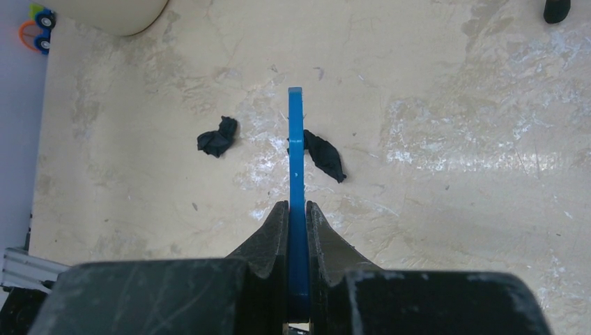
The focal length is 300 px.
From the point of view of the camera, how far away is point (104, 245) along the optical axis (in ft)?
1.766

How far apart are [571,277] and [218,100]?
0.470 meters

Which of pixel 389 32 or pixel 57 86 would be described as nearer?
pixel 389 32

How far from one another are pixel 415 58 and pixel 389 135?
94mm

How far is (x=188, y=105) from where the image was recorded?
482 millimetres

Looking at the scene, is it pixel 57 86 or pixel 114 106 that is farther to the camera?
pixel 57 86

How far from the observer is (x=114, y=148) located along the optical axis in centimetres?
54.5

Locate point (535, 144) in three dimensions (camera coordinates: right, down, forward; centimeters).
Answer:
(23.7, -2.7, 30.3)

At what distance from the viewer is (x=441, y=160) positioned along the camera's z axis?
13.22 inches

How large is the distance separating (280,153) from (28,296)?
0.415 metres

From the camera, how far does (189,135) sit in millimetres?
478

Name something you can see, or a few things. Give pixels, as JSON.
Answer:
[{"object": "brush", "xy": [295, 146]}]

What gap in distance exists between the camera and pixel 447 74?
0.339 meters

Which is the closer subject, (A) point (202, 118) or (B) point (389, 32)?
(B) point (389, 32)

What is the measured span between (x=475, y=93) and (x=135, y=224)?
536mm

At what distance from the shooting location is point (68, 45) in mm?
620

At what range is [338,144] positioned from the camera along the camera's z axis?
1.254 ft

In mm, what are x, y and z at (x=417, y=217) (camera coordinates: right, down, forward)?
(131, 52, 342)
